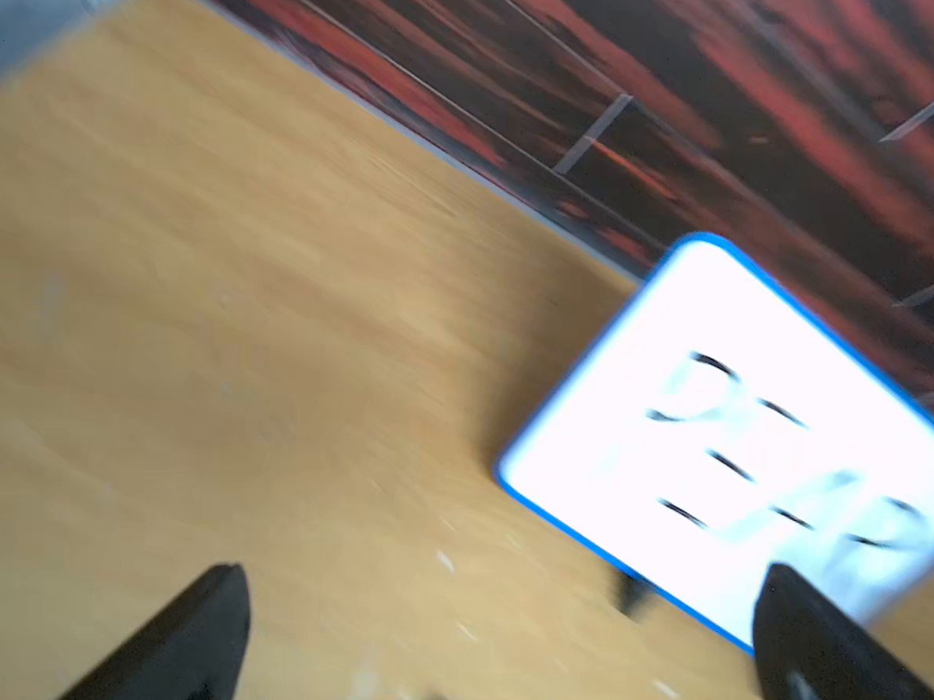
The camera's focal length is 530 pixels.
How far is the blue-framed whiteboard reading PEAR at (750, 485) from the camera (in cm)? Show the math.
Physical span ≈ 20.1 cm
Opposite edges: (662, 593), (858, 355)
Apparent span = sqrt((858 - 662)^2 + (593 - 355)^2) = 308 px
Depth = focal length * physical span / apparent span = 530 * 20.1 / 308 = 34.6 cm
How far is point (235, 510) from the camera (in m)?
0.287
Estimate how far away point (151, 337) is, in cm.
30.9
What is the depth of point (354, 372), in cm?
37.4
